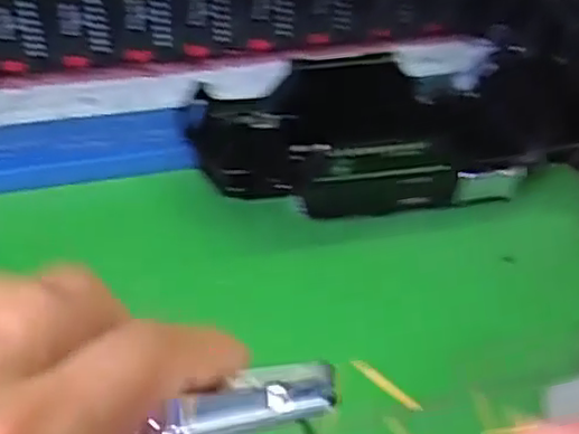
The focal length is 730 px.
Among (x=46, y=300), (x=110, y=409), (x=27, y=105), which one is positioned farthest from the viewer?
(x=27, y=105)

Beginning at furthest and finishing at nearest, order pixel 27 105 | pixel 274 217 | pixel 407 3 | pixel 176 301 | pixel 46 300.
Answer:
pixel 407 3 > pixel 27 105 > pixel 274 217 > pixel 176 301 > pixel 46 300

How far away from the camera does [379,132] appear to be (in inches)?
25.39

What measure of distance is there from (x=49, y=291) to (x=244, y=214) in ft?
1.36

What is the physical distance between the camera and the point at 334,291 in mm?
548

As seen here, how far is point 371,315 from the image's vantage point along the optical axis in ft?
1.75

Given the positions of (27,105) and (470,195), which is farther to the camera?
(27,105)

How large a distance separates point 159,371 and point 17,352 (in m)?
0.03

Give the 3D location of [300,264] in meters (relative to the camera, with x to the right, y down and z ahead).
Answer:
(0.009, 0.036, 0.559)

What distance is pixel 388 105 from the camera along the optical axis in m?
0.64

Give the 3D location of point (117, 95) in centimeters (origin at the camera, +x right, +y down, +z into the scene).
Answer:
(-15.6, -11.0, 66.8)

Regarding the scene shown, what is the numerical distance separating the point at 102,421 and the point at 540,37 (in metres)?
0.69

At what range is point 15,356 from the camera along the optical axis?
0.15 meters

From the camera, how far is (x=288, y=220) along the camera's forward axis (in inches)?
22.97

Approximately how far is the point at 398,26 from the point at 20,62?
37.6 centimetres

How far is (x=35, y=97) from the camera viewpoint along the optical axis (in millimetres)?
675

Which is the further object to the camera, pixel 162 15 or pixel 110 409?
pixel 162 15

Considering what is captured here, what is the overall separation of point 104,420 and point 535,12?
2.254ft

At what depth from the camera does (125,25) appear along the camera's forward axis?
673 mm

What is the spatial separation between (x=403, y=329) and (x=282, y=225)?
0.13 m

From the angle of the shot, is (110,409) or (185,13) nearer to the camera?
(110,409)

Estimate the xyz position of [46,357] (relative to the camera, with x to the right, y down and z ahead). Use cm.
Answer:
(-5.0, 2.9, 15.4)

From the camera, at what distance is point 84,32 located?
0.68m
